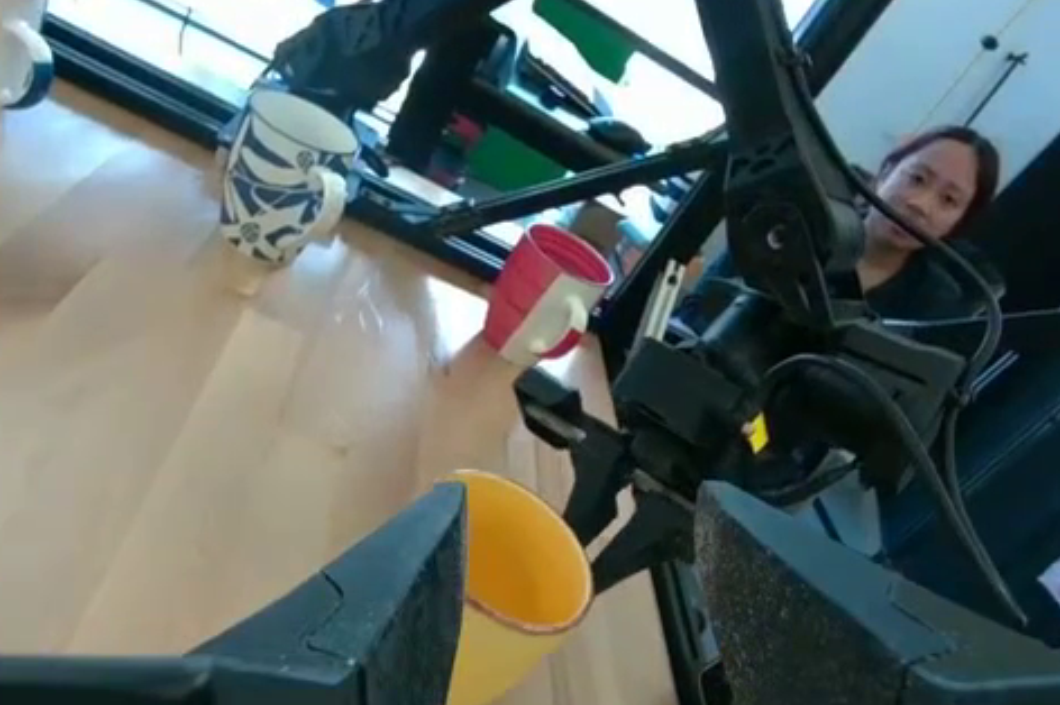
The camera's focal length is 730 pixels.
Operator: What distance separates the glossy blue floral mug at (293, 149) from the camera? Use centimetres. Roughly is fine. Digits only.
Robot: 51
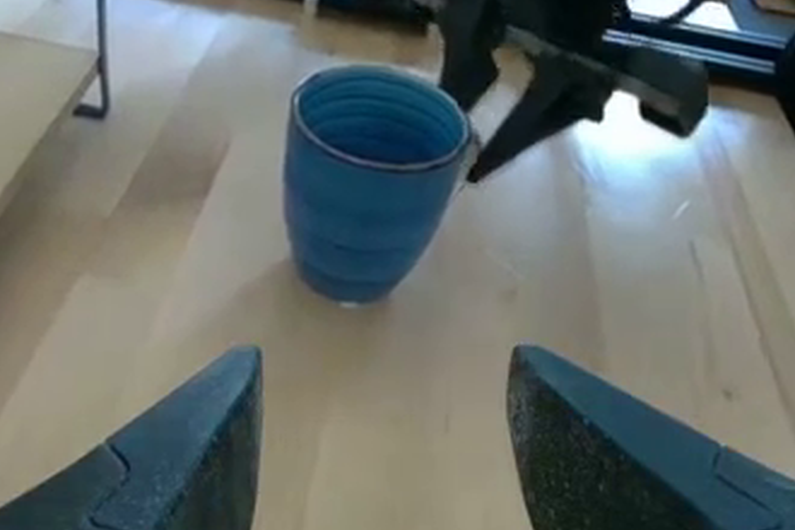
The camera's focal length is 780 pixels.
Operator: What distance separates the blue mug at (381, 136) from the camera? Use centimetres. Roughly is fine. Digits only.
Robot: 42
